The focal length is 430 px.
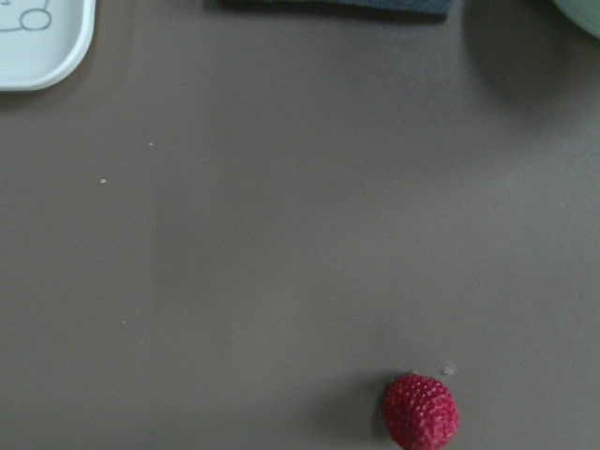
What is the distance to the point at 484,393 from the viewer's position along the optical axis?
19.7 centimetres

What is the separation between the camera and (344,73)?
0.21 metres

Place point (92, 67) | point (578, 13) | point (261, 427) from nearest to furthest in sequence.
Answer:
point (578, 13) < point (261, 427) < point (92, 67)

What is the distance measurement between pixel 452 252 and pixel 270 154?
99mm

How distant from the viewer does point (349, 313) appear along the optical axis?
0.679 ft

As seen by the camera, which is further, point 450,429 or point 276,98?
point 276,98

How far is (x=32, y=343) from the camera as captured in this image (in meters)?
0.23

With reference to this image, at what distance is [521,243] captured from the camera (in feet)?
0.65

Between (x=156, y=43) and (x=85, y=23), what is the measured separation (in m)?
0.04

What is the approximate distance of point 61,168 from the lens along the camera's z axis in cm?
22.9

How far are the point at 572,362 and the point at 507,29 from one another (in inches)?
6.17

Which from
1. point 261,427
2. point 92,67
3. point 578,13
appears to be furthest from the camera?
point 92,67

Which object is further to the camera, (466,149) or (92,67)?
(92,67)

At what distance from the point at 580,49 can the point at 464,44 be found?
0.05 m

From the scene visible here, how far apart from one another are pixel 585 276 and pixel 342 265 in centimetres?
10.9

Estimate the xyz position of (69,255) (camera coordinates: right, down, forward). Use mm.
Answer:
(-121, 17, 226)

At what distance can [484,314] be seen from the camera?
200 mm

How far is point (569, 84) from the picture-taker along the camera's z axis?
20.1 cm

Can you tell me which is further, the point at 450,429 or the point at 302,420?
the point at 302,420

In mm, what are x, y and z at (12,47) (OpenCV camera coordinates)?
(-157, -96, 235)

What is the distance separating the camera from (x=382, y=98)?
0.21m

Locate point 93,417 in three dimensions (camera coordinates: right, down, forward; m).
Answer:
(-0.105, 0.099, 0.219)

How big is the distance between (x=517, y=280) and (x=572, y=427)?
2.71 inches
